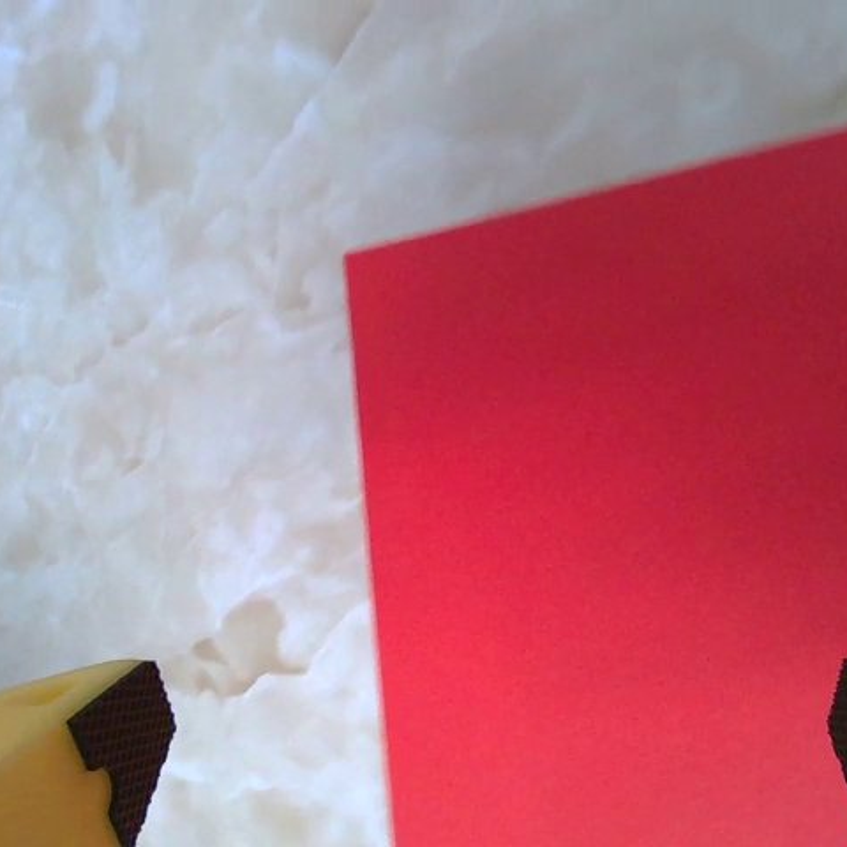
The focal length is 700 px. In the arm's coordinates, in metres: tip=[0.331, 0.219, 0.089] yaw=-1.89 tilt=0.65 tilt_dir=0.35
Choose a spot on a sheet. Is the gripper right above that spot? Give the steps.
Sheet: pixel (692, 512)
Where the gripper would land: (645, 589)
Gap right in the picture ≈ 0.011 m
Gap up in the picture ≈ 0.020 m
Picture right, in the arm's axes = (cos(yaw), sin(yaw)) = (cos(-1.89), sin(-1.89)) = (-0.314, -0.949)
Picture up, in the arm's axes = (-sin(yaw), cos(yaw)) = (0.949, -0.314)
Move = gap right × picture right + gap up × picture up = 0.011 × (-0.314, -0.949) + 0.020 × (0.949, -0.314) = (0.016, -0.017) m
New position = tip + move = (0.331, 0.219) + (0.016, -0.017) = (0.347, 0.202) m
Distance to move = √(0.016² + (-0.017)²) = 0.023 m
Lined up (within 0.02 m)? 0.023 ≥ 0.02, so no
